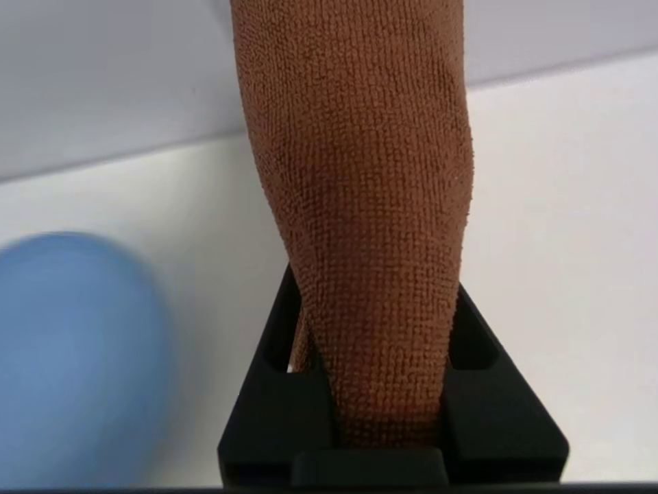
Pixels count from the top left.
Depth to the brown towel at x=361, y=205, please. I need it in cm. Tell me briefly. The brown towel at x=361, y=205 has a depth from the camera of 7.5 centimetres.
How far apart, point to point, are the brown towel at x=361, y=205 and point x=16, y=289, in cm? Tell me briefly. The brown towel at x=361, y=205 and point x=16, y=289 sit about 35.1 centimetres from each other.
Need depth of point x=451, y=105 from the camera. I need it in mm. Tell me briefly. Point x=451, y=105 lies at roughly 82 millimetres from the camera.
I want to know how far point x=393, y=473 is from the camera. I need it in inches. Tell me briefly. The distance from the camera to point x=393, y=473 is 2.3 inches.
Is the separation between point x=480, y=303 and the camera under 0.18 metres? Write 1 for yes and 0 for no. 0
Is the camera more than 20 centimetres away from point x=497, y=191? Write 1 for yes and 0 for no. 1
